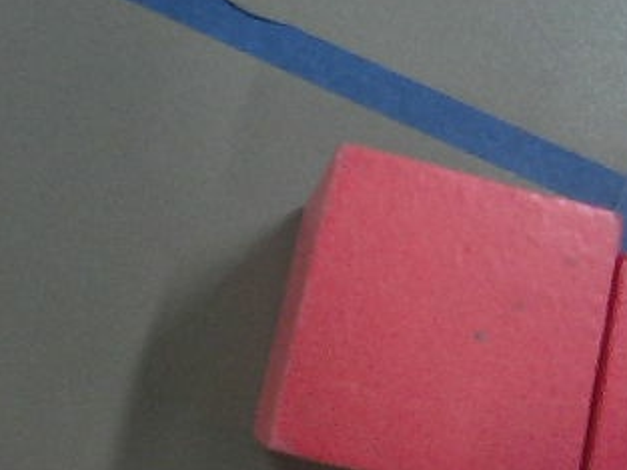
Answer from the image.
Relative to the camera, the surface at (251, 193) sits at a depth of 8 inches.
From the viewpoint of this photo, the surface at (217, 369) is 8 inches away.
The surface at (227, 377) is at a depth of 8 inches.
